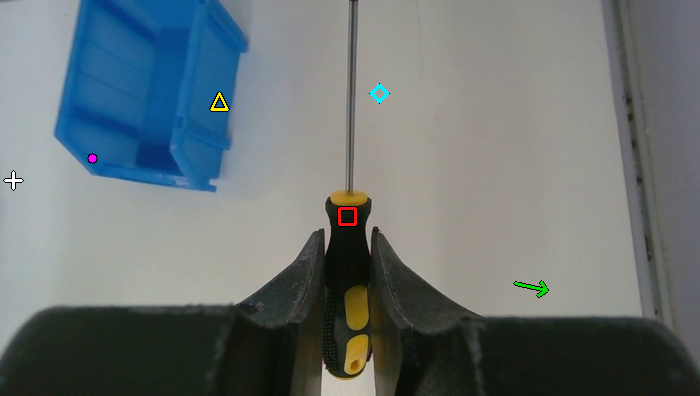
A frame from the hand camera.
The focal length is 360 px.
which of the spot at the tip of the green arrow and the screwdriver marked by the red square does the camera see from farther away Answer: The spot at the tip of the green arrow.
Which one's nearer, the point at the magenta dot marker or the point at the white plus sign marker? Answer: The point at the magenta dot marker, by the look of it.
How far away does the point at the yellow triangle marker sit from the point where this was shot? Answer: It's 444 mm away.
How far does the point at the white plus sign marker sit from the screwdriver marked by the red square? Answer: The distance is about 633 mm.
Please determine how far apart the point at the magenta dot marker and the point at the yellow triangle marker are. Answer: Somewhere around 166 mm.
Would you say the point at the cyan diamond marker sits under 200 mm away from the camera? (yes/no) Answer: No.
